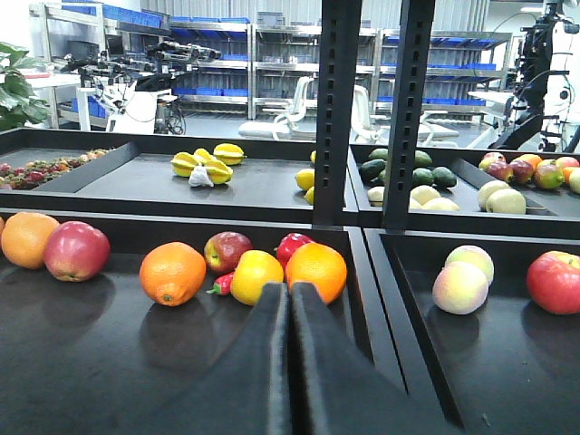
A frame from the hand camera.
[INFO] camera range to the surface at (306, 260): 2.2 feet
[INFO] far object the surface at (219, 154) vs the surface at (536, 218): the surface at (219, 154)
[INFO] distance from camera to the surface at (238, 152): 4.8 feet
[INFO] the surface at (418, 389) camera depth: 1.4 feet
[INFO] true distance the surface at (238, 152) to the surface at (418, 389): 3.7 feet
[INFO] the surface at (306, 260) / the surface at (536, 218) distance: 1.6 feet
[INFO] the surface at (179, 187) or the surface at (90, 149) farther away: the surface at (90, 149)
